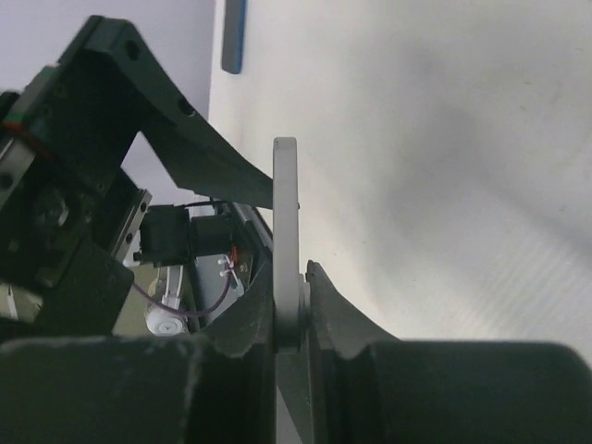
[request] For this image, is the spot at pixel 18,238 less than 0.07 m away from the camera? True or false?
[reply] false
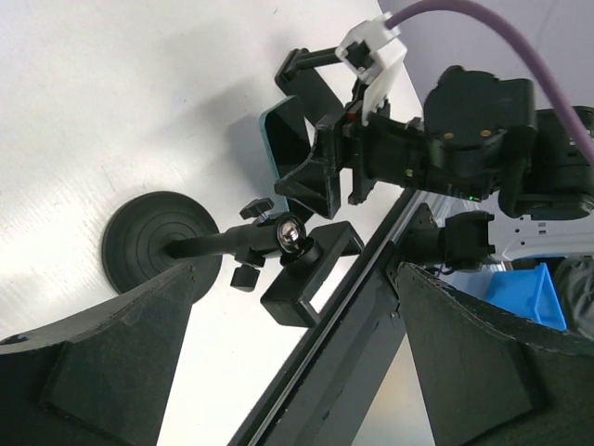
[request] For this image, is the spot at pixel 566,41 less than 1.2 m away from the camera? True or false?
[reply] true
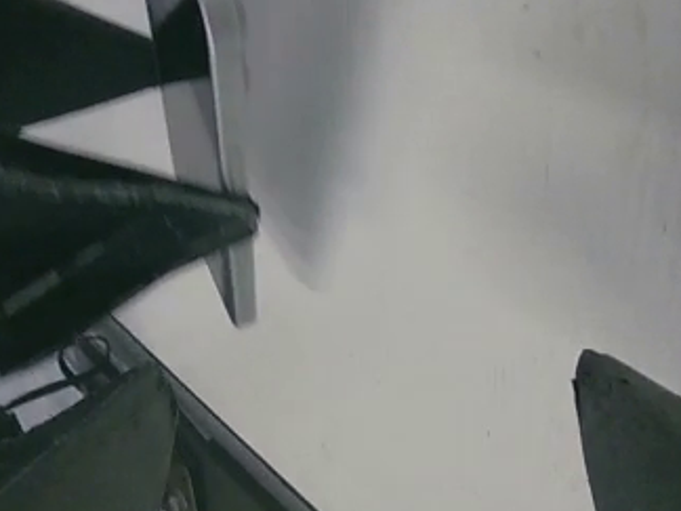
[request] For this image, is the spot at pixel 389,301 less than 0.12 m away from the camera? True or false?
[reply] false
